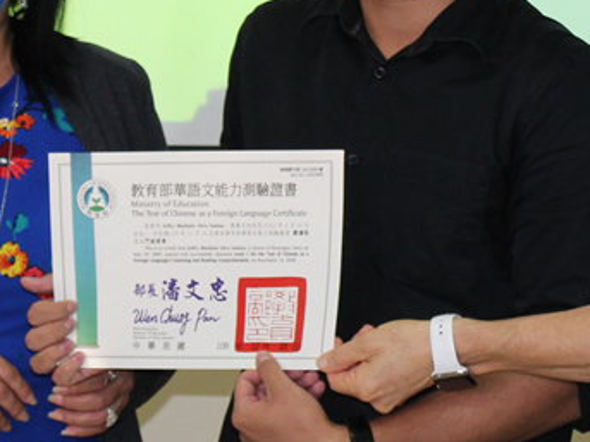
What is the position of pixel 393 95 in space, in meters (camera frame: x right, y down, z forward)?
(0.13, -0.16, 1.72)

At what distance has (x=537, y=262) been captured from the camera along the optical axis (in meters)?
1.63

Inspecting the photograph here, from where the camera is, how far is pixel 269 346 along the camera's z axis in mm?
1650

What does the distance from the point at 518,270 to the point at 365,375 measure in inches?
9.1

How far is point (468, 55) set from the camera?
5.59 ft

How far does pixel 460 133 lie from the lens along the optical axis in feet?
5.48

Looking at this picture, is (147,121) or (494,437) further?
(147,121)

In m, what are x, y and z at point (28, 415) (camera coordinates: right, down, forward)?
(-0.36, 0.26, 1.83)

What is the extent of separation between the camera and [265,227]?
162cm

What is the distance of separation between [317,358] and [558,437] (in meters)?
0.38

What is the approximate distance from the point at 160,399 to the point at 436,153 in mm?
1686

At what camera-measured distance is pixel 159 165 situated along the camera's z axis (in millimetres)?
1621

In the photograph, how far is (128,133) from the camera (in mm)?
1945

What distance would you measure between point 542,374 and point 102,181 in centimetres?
58

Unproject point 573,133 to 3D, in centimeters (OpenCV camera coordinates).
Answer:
(34, -11, 163)

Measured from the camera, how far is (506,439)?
5.42 ft

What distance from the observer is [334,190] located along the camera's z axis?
1.59 m

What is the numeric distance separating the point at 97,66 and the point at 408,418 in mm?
717

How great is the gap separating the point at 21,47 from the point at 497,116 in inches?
29.3

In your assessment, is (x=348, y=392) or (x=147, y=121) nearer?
(x=348, y=392)
